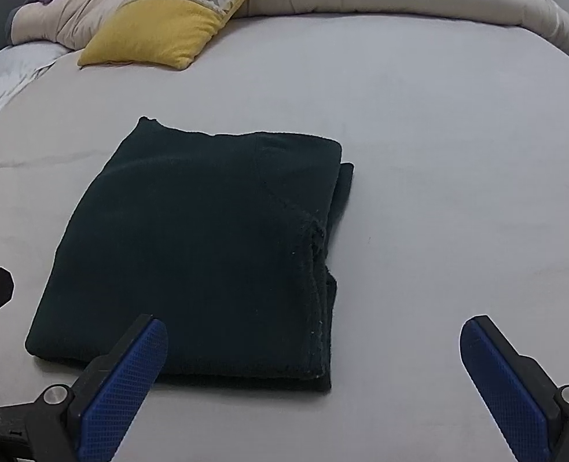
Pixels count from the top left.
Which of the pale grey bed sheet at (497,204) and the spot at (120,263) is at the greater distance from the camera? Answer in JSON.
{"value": "pale grey bed sheet at (497,204)"}

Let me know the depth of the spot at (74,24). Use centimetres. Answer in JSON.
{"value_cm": 88.1}

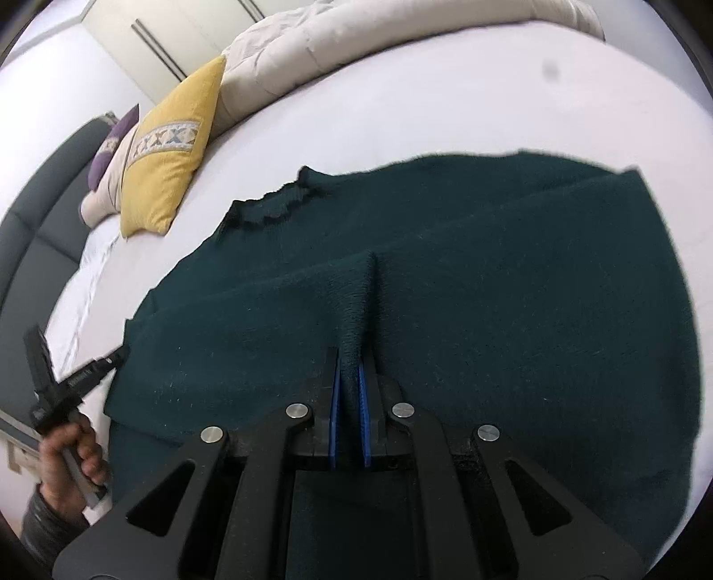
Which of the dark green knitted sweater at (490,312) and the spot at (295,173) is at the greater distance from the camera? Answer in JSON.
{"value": "spot at (295,173)"}

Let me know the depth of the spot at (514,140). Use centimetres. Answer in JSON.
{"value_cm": 16.4}

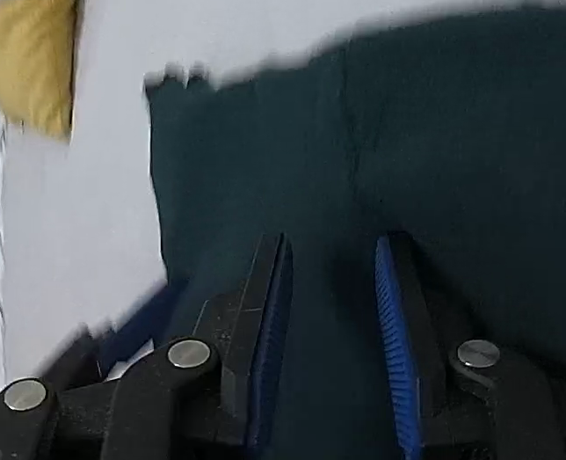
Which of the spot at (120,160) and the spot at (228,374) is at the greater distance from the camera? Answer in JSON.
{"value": "spot at (120,160)"}

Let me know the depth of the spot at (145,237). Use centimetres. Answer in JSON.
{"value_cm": 36.3}

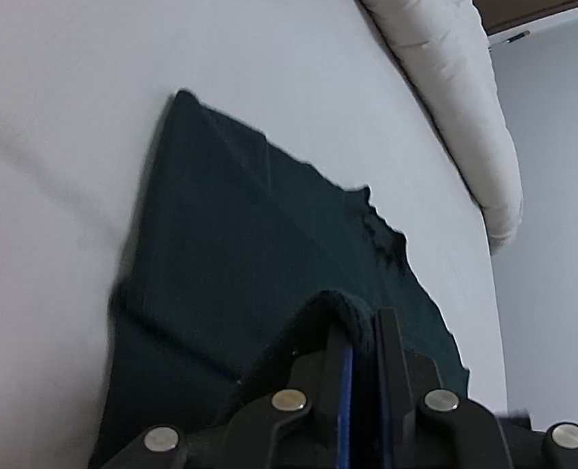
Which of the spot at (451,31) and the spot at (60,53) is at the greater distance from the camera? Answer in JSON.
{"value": "spot at (451,31)"}

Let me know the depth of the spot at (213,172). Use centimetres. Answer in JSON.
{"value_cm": 26.0}

